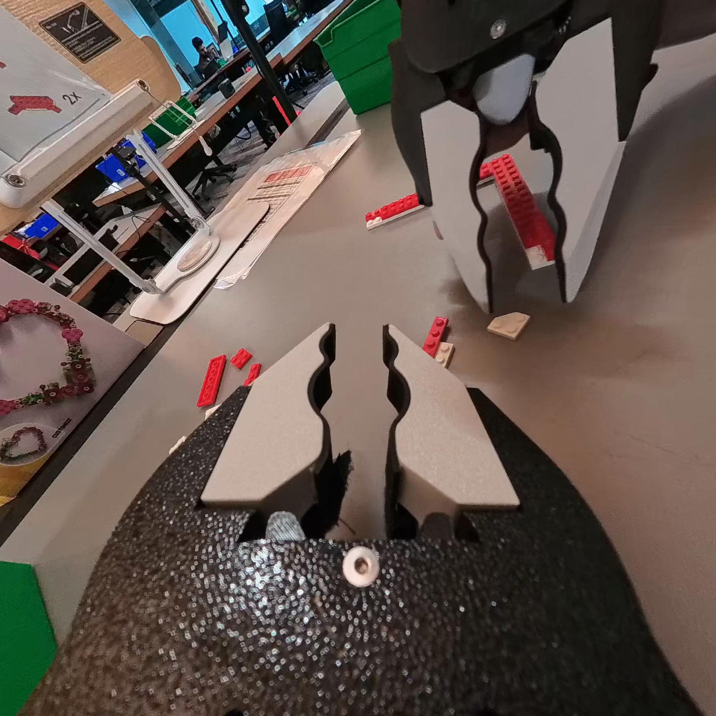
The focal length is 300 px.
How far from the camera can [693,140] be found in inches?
7.17

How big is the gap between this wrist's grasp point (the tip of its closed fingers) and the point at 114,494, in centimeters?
24.8

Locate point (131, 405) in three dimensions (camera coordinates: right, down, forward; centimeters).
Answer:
(-23.0, 4.8, 30.5)

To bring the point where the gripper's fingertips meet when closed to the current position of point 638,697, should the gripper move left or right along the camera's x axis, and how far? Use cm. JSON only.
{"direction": "right", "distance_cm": 3.5}

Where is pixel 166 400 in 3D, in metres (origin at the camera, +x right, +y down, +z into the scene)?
(-0.179, 0.040, 0.281)

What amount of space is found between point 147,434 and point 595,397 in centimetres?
32.3

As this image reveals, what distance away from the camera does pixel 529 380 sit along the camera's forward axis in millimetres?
149

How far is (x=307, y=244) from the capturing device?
32.6 cm

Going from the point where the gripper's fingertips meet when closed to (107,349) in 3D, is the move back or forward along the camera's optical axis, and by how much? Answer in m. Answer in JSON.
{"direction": "forward", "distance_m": 0.181}

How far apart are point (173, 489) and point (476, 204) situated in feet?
0.536

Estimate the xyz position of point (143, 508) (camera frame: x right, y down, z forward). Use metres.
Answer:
(-0.044, 0.031, 0.062)

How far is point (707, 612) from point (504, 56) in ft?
0.697

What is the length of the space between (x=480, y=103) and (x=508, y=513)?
176 millimetres

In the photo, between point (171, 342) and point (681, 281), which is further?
point (171, 342)

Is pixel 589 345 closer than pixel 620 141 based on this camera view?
No

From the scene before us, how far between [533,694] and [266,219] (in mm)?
468

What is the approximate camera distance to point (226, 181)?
3.841 m

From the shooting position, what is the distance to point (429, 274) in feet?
0.724

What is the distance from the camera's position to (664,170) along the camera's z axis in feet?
0.591

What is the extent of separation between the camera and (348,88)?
0.455 meters

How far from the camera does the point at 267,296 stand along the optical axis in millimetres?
305

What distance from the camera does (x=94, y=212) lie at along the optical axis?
111.28 inches

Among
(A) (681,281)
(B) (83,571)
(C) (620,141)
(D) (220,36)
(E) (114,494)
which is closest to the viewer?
(C) (620,141)

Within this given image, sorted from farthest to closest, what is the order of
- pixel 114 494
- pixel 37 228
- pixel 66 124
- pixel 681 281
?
pixel 37 228
pixel 66 124
pixel 114 494
pixel 681 281

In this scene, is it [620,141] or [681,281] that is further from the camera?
[681,281]

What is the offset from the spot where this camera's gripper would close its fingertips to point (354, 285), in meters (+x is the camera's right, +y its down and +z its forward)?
(-0.003, -0.045, 0.100)

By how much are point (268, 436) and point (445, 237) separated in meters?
0.131
